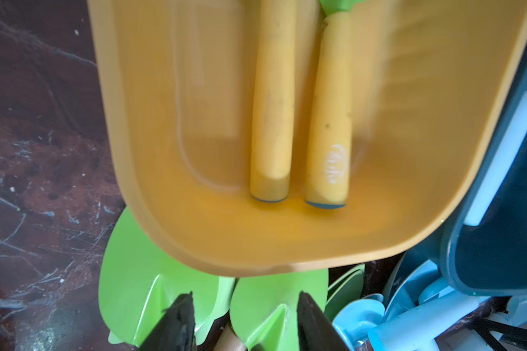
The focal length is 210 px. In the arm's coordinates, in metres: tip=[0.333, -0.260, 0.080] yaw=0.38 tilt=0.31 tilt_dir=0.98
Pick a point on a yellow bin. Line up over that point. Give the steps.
Yellow bin: at (237, 245)
Going straight down, the gripper lands at: (221, 231)
Offset right in the picture ≈ 0.001 m
Offset up in the picture ≈ 0.020 m (as if seen from straight overhead; perspective puts the point's pixel below the landing spot)
Picture right, in the arm's axes = (cos(yaw), sin(yaw)) = (cos(0.38), sin(0.38)) = (0.929, 0.371)
Picture up, in the arm's axes = (-sin(yaw), cos(yaw)) = (-0.371, 0.929)
Move = offset right · picture right + offset up · picture up = 0.001 · (0.929, 0.371) + 0.020 · (-0.371, 0.929) = (-0.006, 0.019) m
Goal = tip + move = (0.333, -0.260) + (-0.006, 0.019) = (0.327, -0.241) m
Distance to move = √((-0.006)² + 0.019²) = 0.01992 m
Lined up already (within 0.02 m)? 0.01992 < 0.02, so yes
